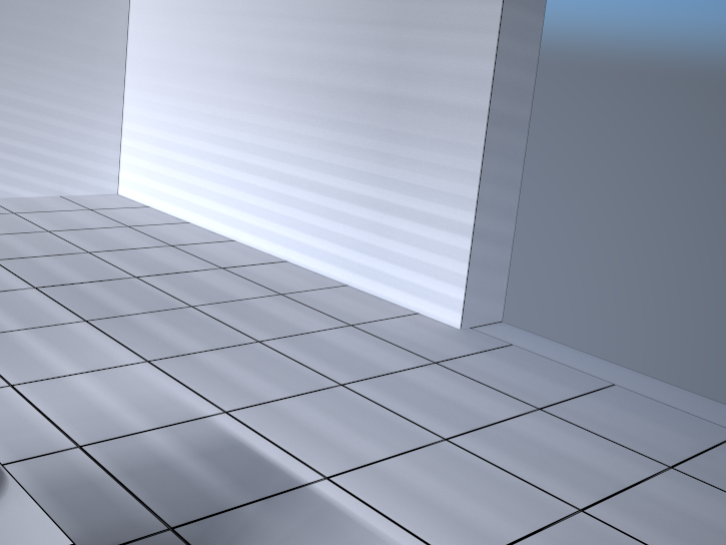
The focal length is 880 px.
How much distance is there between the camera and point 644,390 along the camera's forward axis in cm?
425

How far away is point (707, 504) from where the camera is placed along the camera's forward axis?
10.5 feet

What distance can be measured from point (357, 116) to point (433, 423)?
2296 millimetres

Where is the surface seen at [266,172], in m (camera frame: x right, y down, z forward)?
(-0.66, -0.68, 5.98)

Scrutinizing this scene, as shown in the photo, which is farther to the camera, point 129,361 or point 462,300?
point 462,300

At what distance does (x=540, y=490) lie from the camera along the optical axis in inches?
124

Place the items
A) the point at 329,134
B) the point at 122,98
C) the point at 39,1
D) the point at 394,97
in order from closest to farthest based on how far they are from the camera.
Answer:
1. the point at 394,97
2. the point at 329,134
3. the point at 39,1
4. the point at 122,98

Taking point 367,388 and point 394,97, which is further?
point 394,97

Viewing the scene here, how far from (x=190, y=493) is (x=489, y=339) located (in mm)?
2274

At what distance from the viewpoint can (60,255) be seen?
5.39m

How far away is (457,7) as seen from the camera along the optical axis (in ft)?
15.2

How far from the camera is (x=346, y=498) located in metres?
2.93

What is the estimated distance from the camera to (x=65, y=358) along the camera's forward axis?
150 inches

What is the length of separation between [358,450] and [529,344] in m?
1.74

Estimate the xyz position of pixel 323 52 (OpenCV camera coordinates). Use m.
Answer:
(-0.24, -1.38, 5.44)

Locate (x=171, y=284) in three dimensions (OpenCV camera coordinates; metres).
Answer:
(-1.10, 0.06, 5.07)

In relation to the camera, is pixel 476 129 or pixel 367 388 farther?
pixel 476 129

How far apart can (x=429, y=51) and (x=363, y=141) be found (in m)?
0.73

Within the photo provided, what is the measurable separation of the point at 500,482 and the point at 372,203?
95.0 inches

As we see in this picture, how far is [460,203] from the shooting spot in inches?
187

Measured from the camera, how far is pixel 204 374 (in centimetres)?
381

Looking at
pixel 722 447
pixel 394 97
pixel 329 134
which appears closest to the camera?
pixel 722 447

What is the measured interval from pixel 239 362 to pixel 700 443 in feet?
6.46
